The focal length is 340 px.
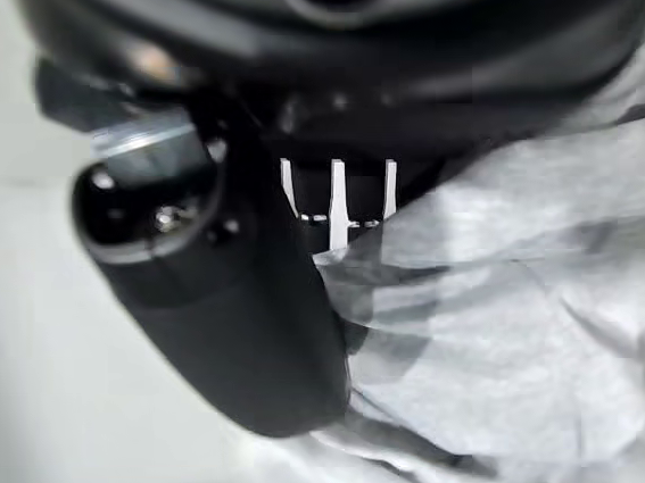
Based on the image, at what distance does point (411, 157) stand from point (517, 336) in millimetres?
67

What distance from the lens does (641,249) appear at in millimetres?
112

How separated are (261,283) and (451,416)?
9.2cm

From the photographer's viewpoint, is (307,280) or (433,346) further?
(433,346)

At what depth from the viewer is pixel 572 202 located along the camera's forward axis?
0.105 m

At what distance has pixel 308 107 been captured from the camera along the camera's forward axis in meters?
0.061

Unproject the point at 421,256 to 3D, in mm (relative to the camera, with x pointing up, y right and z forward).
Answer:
(-5, 31, 107)

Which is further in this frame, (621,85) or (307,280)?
(621,85)

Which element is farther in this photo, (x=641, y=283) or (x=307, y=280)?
(x=641, y=283)

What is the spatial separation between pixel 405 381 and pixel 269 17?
0.341 feet

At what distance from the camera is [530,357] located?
10.9 centimetres

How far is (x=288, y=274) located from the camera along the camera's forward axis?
0.068m

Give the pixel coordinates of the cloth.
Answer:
(507, 332)

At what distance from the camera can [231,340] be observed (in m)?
0.067

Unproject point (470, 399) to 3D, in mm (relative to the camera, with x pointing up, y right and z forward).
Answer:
(-52, 49, 113)

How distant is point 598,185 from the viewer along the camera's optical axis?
0.348 ft

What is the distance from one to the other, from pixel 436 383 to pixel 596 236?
0.239 feet

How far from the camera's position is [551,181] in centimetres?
10.4
